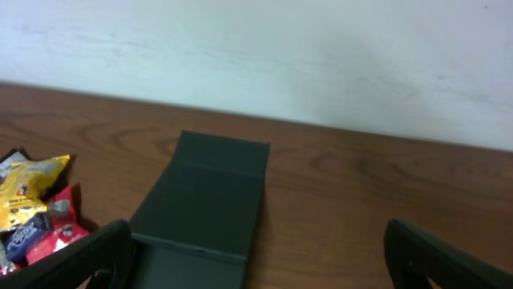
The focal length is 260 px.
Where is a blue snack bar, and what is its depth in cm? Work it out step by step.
Pixel: (34, 229)
Opposite edges: (19, 227), (35, 244)
Size in the image = sqrt((35 - 19)^2 + (244 - 227)^2) = 23 px
Actual size: about 4.1 cm
Depth = focal length * actual size / size in the image = 260 * 4.1 / 23 = 46.3 cm
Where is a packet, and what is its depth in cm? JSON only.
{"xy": [33, 176], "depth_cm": 47.9}
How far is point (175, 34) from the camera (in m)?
0.483
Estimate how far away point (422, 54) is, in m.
0.417
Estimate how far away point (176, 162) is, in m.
0.550
